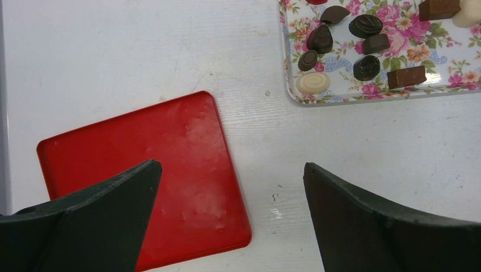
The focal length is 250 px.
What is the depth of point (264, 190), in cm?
30.9
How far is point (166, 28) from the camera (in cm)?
32.2
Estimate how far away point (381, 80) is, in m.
0.292
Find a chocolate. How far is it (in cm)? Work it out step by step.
Location: (366, 24)
Endpoints: (361, 14), (369, 36)
Apparent size = sqrt((369 - 361)^2 + (36 - 14)^2) = 23 px
Actual size ≈ 2.7 cm
Distance from the camera = focal length * actual size / apparent size = 250 * 2.7 / 23 = 29.3 cm
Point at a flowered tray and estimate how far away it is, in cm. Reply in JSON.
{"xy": [438, 45], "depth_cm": 28.6}
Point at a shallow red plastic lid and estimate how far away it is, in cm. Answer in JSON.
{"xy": [171, 132], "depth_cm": 32.0}
